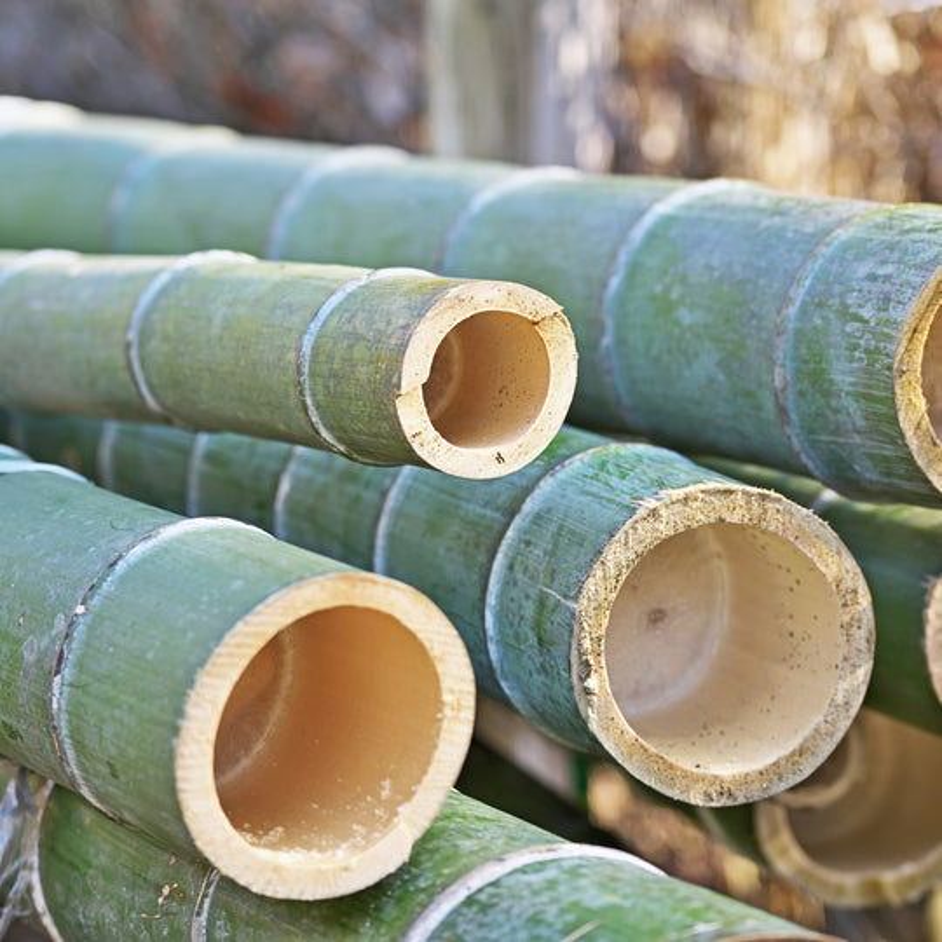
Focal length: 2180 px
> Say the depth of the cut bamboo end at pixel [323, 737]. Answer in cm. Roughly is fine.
Depth: 75 centimetres.
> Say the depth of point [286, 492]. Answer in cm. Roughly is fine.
Depth: 92 centimetres.
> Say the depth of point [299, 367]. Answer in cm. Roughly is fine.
Depth: 74 centimetres.
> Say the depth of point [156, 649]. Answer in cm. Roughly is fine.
Depth: 68 centimetres.
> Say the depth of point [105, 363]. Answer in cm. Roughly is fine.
Depth: 85 centimetres.
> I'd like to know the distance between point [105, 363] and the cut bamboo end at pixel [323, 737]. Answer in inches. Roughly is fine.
That's roughly 8 inches.
